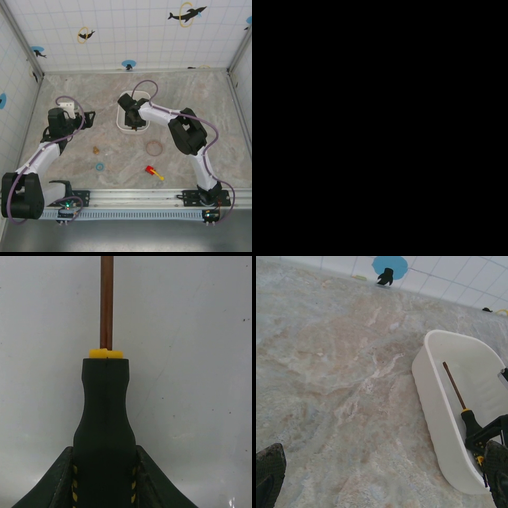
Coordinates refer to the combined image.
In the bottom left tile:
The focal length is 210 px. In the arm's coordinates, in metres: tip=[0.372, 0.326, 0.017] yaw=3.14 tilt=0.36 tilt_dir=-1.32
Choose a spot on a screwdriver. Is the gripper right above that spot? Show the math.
Screwdriver: pixel (105, 408)
Spot straight below the gripper: (103, 457)
Offset right in the picture ≈ 0.002 m
Offset up in the picture ≈ 0.027 m
Picture right, in the arm's axes = (cos(yaw), sin(yaw)) = (cos(3.14), sin(3.14)) = (-1.000, 0.002)
Picture up, in the arm's axes = (-sin(yaw), cos(yaw)) = (-0.002, -1.000)
Move = offset right × picture right + offset up × picture up = 0.002 × (-1.000, 0.002) + 0.027 × (-0.002, -1.000) = (-0.002, -0.027) m
Goal = tip + move = (0.372, 0.326) + (-0.002, -0.027) = (0.370, 0.299) m
Distance to move = √((-0.002)² + (-0.027)²) = 0.027 m
Lined up (within 0.02 m)? 0.027 ≥ 0.02, so no
